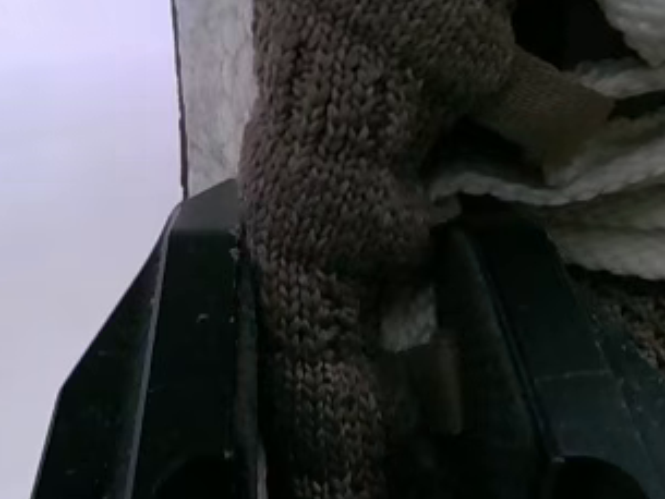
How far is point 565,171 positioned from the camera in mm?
80

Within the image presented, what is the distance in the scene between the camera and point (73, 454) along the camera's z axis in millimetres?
64

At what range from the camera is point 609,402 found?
0.222 feet

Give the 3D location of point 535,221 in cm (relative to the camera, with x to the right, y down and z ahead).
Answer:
(1.9, -0.3, 8.5)

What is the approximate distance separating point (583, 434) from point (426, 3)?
0.110 feet

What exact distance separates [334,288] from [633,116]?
33mm

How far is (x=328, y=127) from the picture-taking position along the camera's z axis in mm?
70

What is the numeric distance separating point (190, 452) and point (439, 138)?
3.4cm

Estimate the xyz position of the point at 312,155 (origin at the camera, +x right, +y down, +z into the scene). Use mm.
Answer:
(-2, -8, 72)

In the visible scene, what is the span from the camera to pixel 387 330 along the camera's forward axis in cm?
8.0

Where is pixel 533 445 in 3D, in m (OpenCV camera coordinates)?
(0.014, 0.014, 0.065)

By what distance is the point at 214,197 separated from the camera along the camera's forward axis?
8.4 cm

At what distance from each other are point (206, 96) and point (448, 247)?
0.051 m

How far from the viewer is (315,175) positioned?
0.236 ft

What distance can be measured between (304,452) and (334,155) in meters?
0.026

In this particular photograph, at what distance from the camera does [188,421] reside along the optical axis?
0.210 feet

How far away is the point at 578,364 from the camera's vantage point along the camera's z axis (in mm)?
70
